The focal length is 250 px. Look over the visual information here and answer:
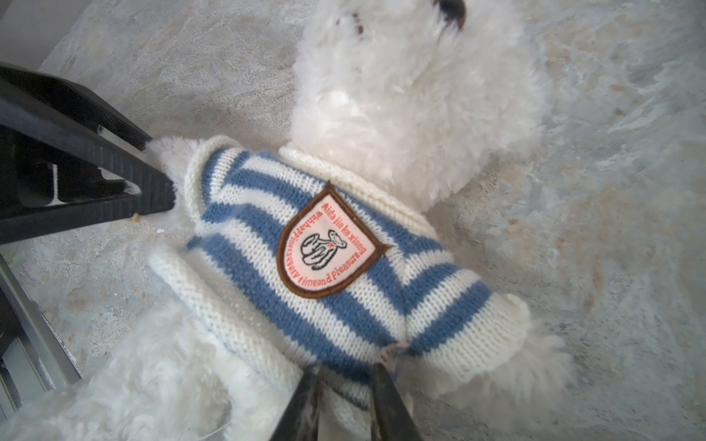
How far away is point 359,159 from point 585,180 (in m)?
0.150

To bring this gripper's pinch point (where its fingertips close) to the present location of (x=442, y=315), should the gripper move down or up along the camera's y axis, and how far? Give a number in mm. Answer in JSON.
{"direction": "up", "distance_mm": 25}

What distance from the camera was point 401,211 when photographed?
0.099m

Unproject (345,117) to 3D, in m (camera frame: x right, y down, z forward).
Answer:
(0.002, -0.046, 0.103)

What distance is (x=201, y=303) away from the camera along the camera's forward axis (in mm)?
96

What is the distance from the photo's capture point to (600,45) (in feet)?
0.563

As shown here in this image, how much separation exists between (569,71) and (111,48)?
1.720ft

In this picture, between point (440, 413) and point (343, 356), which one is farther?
point (440, 413)

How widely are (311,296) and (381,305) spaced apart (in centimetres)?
2.8

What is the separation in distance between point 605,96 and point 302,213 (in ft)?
0.691

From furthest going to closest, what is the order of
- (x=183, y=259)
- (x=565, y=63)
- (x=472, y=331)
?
1. (x=565, y=63)
2. (x=183, y=259)
3. (x=472, y=331)

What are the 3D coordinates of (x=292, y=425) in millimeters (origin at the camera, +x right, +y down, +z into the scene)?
(-12, 46, 65)

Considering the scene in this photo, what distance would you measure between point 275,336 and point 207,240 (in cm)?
5.1

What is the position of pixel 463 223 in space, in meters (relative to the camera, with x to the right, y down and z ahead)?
(0.082, -0.008, 0.163)

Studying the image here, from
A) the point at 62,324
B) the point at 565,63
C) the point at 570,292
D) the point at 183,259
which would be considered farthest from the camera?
the point at 62,324

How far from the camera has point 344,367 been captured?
0.096m

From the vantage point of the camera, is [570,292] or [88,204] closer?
[88,204]

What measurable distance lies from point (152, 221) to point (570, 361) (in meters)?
0.238

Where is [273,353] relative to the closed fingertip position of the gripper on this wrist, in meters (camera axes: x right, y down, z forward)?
(-0.025, -0.008, 0.002)

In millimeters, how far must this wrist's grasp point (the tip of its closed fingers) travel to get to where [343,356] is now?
8

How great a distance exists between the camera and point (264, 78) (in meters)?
0.249

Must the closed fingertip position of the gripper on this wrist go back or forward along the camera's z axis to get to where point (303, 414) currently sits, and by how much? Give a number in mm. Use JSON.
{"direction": "back", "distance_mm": 26}

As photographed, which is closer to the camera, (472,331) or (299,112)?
(472,331)

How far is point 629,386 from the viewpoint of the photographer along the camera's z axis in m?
0.123

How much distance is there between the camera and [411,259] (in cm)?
9.4

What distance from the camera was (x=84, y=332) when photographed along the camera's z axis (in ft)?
0.736

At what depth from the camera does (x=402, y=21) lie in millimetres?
92
